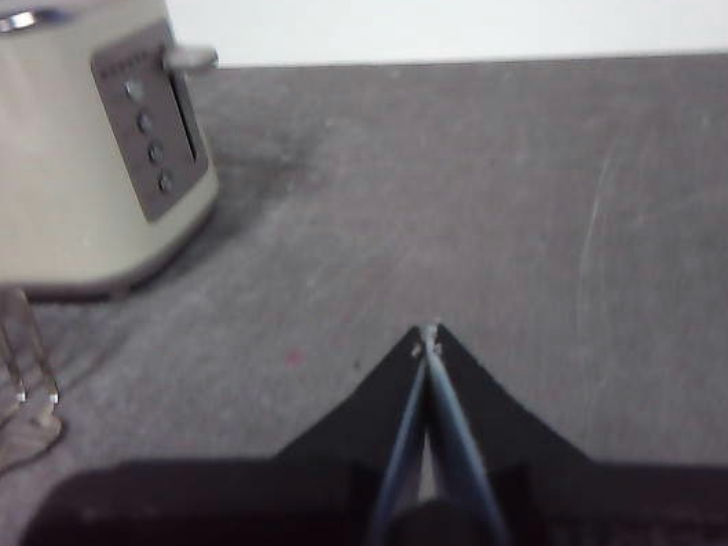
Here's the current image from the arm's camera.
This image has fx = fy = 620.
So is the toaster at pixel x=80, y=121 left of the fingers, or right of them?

left

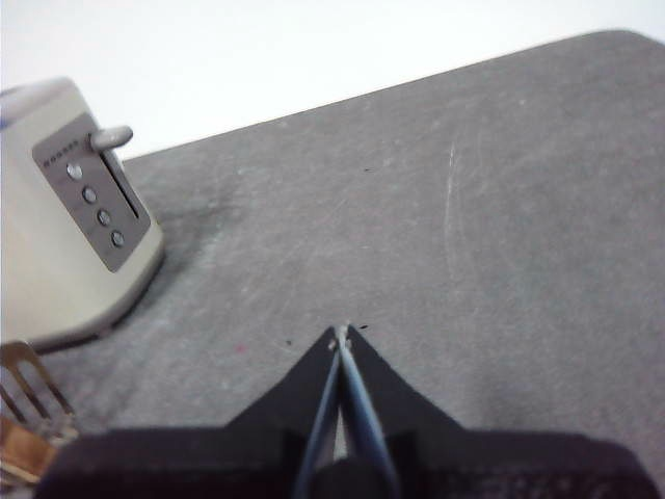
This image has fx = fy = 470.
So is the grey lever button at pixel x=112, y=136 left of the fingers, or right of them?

left

